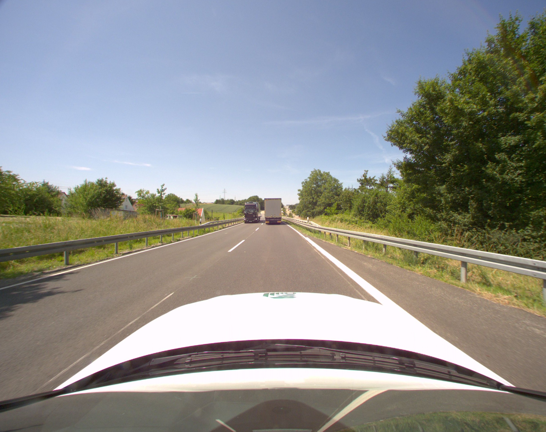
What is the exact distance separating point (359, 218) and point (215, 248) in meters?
22.9

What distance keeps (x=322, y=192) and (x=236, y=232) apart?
31.8 metres

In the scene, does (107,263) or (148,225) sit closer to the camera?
(107,263)

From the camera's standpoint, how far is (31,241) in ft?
24.5

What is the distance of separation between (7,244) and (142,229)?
7.67m

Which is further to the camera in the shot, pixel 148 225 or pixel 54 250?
pixel 148 225

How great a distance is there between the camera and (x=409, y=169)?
11.0 meters

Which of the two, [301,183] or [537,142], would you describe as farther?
[301,183]

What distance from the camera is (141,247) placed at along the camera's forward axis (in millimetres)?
10607

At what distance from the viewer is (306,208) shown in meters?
47.3

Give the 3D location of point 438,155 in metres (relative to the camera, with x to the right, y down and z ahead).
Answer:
(6.98, -2.52, 8.83)

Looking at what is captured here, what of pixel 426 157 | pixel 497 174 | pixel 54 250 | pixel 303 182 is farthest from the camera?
pixel 303 182

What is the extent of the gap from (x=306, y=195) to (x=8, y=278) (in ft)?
141

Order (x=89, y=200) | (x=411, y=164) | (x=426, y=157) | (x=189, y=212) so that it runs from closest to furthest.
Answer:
(x=426, y=157) < (x=411, y=164) < (x=89, y=200) < (x=189, y=212)

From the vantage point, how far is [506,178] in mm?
6643

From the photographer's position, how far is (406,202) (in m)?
10.8

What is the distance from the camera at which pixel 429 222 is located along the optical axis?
10239 millimetres

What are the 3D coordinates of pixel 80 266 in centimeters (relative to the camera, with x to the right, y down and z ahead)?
(-640, 168, 668)

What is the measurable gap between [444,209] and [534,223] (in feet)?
8.31

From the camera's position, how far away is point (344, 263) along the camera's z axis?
21.2 feet

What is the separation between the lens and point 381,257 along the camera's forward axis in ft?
23.7

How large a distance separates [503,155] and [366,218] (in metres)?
21.5

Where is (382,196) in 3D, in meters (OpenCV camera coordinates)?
(13.25, -2.23, 25.75)
